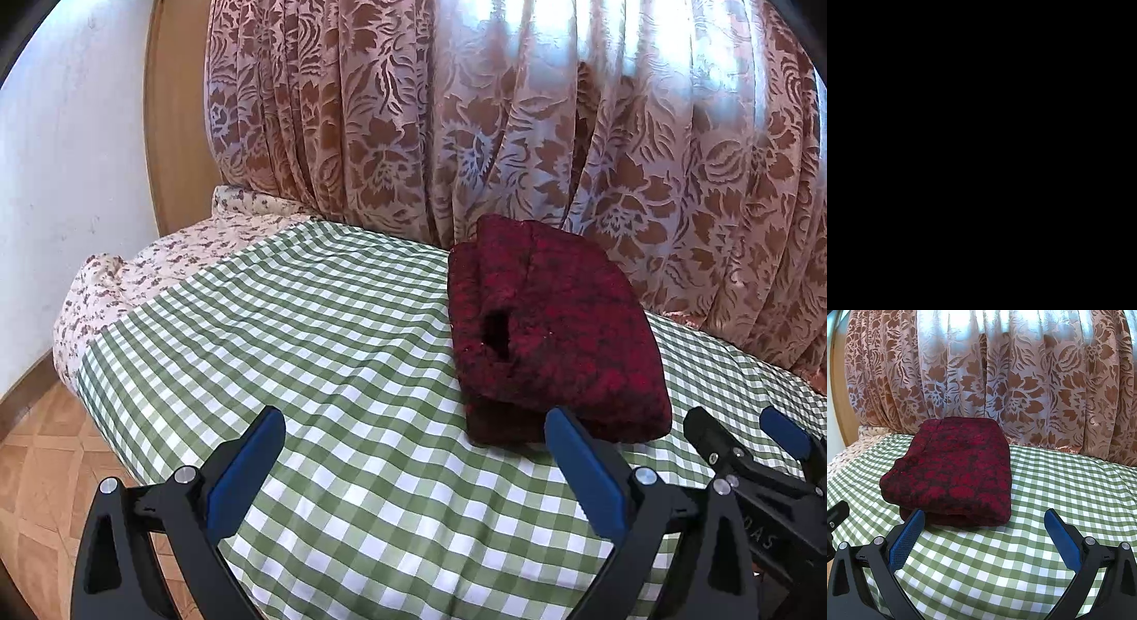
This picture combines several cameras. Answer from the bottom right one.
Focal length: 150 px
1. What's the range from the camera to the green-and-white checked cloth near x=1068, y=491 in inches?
approx. 11.8 in
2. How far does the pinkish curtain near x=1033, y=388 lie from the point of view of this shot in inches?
approx. 14.9 in
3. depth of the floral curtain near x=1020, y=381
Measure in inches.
approx. 15.0 in
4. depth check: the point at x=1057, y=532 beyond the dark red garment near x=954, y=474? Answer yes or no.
no
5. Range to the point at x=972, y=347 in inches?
approx. 13.4 in
